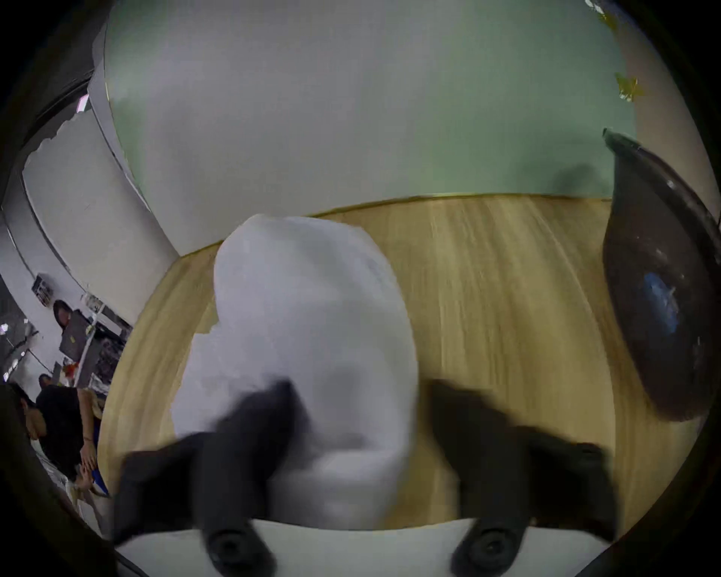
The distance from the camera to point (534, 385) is 4.9 inches.
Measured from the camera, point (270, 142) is 10.5 inches away.
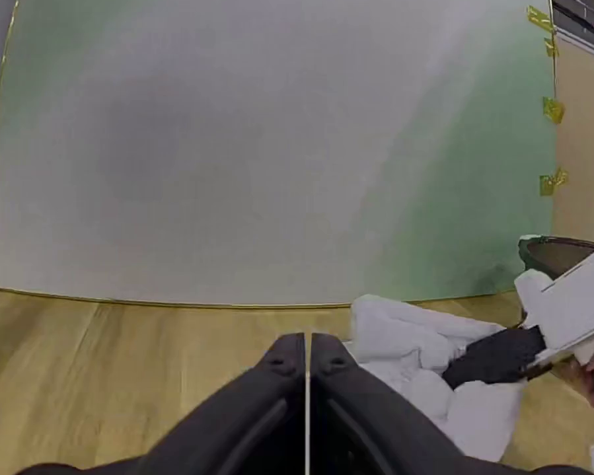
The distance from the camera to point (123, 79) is 18.7 inches.
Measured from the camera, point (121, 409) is 12.7 inches away.
